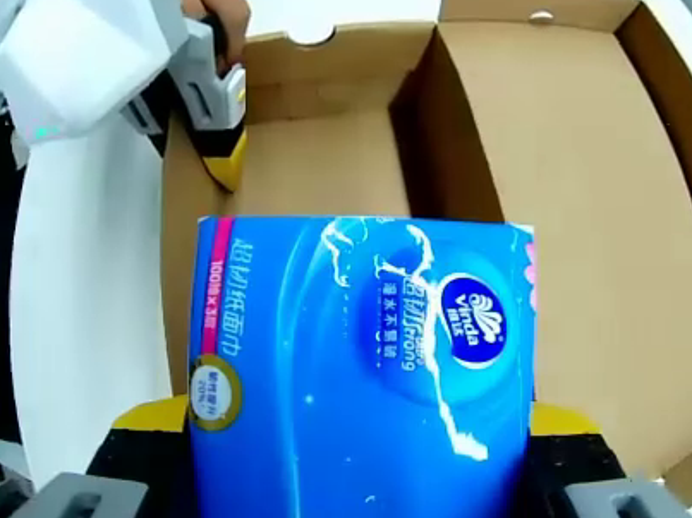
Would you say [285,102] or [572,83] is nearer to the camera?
[572,83]

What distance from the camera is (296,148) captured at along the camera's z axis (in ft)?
0.850

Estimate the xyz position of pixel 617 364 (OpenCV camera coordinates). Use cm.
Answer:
(13.4, 5.4, 13.7)

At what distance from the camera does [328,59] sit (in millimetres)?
201

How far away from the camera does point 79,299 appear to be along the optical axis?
23.3cm

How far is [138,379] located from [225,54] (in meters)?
0.222

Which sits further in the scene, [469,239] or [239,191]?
[239,191]

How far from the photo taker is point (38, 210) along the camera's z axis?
0.249m

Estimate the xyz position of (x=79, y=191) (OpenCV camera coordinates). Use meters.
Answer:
(-0.234, -0.057, 0.253)

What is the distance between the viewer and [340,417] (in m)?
0.070

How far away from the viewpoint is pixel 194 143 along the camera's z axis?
0.626 ft

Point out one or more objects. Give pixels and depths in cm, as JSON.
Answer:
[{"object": "open cardboard shoe box", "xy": [315, 150], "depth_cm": 25.9}, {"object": "soft blue tissue pack", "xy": [358, 407], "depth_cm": 7.0}, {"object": "white table", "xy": [83, 287], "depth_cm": 23.5}]

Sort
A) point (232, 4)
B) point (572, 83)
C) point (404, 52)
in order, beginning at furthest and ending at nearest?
1. point (404, 52)
2. point (572, 83)
3. point (232, 4)

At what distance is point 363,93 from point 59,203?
11.07 inches

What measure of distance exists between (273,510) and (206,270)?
0.184ft

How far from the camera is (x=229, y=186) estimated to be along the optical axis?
23.7 centimetres

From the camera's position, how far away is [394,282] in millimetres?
74

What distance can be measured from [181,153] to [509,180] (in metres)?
0.168
